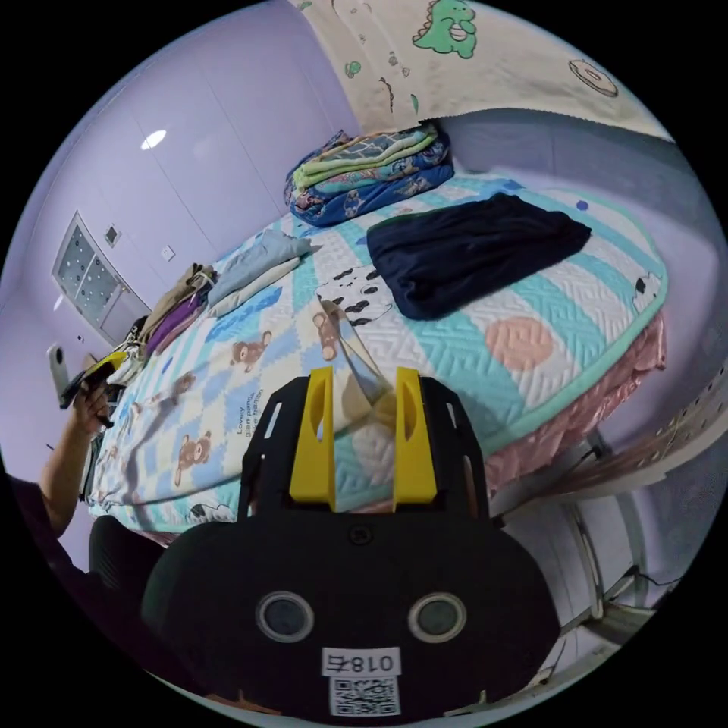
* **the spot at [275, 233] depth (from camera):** 0.68 metres.
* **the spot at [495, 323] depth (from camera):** 0.20 metres.
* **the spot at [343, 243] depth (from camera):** 0.51 metres.
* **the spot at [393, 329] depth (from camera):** 0.25 metres.
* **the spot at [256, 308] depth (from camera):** 0.47 metres.
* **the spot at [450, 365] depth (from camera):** 0.20 metres.
